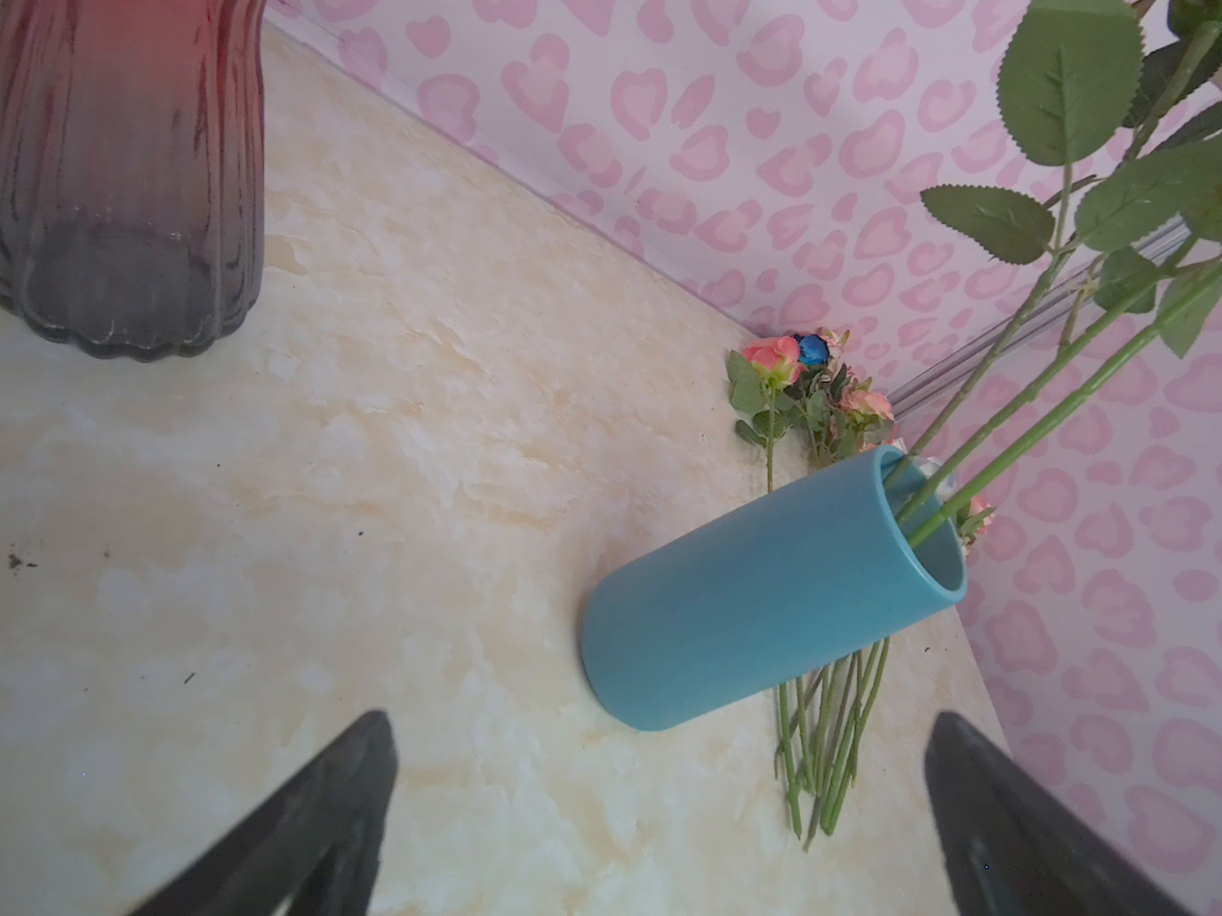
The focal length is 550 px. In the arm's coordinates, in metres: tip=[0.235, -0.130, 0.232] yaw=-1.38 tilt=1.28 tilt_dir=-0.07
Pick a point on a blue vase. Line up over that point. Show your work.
Blue vase: pixel (793, 581)
Where the gripper would land: (290, 868)
Error right in the image ≈ 0.134 m
Error up in the image ≈ 0.094 m
Image right, in the arm's axes = (cos(yaw), sin(yaw)) = (cos(-1.38), sin(-1.38)) = (0.190, -0.982)
Image up, in the arm's axes = (-sin(yaw), cos(yaw)) = (0.982, 0.190)
Move = error right · image right + error up · image up = 0.134 · (0.190, -0.982) + 0.094 · (0.982, 0.190) = (0.118, -0.114) m
Target = tip + move = (0.235, -0.130) + (0.118, -0.114) = (0.353, -0.244) m
Length of the move = √(0.118² + (-0.114)²) = 0.164 m
Lined up already (within 0.02 m)? 0.164 ≥ 0.02, so no
